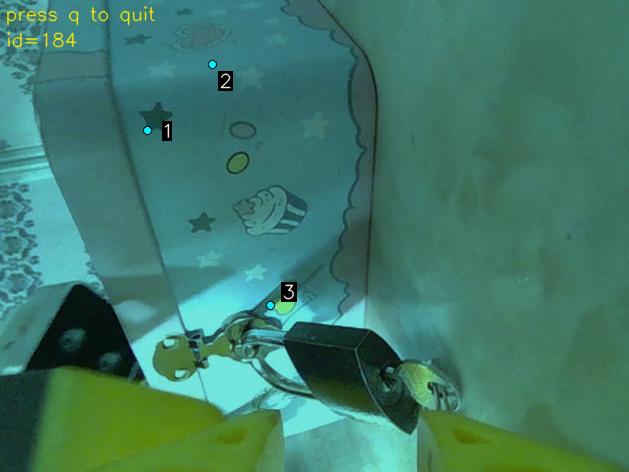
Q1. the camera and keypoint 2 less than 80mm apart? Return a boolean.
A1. false

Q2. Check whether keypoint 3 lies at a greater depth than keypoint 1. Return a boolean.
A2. true

